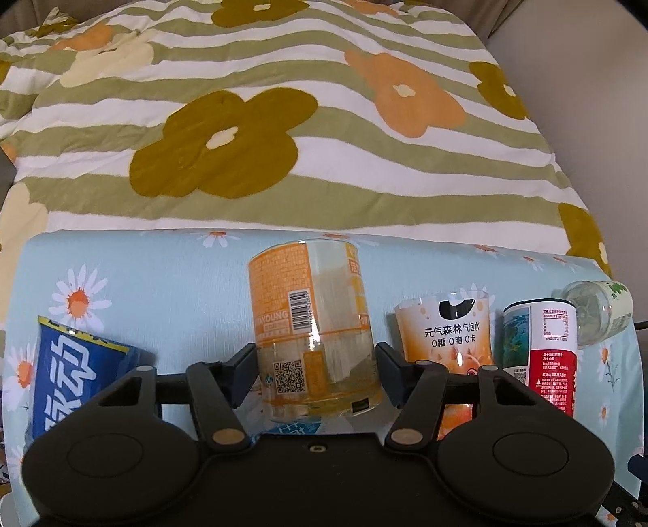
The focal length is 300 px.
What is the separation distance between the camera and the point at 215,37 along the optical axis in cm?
50.7

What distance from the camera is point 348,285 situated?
13.3 centimetres

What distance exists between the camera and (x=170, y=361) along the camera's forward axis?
158 millimetres

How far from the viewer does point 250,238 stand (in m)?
0.196

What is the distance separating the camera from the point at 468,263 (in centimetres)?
22.1

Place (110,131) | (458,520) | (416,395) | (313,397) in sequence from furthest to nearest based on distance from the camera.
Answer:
(110,131), (313,397), (416,395), (458,520)

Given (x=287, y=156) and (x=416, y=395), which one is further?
(x=287, y=156)

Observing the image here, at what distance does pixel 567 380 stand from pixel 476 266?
4.63 inches

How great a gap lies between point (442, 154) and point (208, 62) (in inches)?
20.15

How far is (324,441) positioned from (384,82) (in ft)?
2.136

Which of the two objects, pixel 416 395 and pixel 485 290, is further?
pixel 485 290

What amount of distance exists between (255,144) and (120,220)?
0.742 feet

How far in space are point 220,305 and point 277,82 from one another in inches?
17.80

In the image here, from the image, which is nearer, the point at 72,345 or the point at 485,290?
the point at 72,345

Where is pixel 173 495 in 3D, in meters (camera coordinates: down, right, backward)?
(0.039, -0.026, -0.040)

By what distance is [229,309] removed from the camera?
6.86 inches

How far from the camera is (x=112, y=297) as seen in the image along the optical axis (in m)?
0.160

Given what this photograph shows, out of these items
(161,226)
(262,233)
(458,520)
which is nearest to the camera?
(458,520)

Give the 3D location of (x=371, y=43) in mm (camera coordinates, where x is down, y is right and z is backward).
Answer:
(-572, 127, -555)

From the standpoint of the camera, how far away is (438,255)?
0.219 metres

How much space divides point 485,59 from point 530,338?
0.946m

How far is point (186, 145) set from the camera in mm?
411

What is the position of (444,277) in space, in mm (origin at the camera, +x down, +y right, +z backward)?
(-3, 93, -211)
